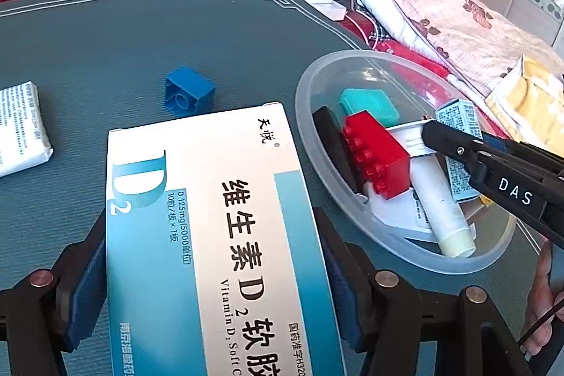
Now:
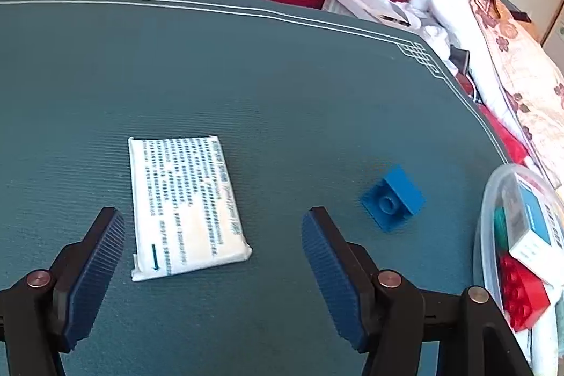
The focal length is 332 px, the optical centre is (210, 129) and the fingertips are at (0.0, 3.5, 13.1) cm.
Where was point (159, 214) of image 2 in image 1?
out of view
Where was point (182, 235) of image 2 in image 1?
[0, 145]
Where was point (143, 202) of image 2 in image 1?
out of view
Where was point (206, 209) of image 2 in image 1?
[16, 126]
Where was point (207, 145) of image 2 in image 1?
[21, 87]
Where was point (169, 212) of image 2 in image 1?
out of view
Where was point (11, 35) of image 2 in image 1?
out of view
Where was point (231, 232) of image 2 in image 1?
[33, 138]
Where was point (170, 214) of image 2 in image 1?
out of view
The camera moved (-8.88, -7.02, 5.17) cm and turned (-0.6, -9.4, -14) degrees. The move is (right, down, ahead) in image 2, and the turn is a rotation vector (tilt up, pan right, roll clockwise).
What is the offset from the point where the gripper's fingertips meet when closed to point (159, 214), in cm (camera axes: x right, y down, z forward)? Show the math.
Match in image 1: out of view, so can't triangulate
Depth ~ 15.5 cm
Right of the camera ~ -2.5 cm
Down from the camera ~ 4.1 cm
From the fingertips = (right, down, depth) - fingertips = (-2.5, 4.1, 15.5) - (0.0, 3.5, 13.1) = (-2.5, 0.6, 2.4) cm
Would closing now pinch that exact spot? no
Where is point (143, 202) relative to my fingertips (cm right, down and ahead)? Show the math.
Match in image 1: out of view, so can't triangulate
Depth ~ 15.8 cm
Right of the camera ~ -3.3 cm
Down from the camera ~ 3.6 cm
From the fingertips = (right, down, depth) - fingertips = (-3.3, 3.6, 15.8) - (0.0, 3.5, 13.1) = (-3.3, 0.1, 2.7) cm
Would closing now pinch that exact spot? no
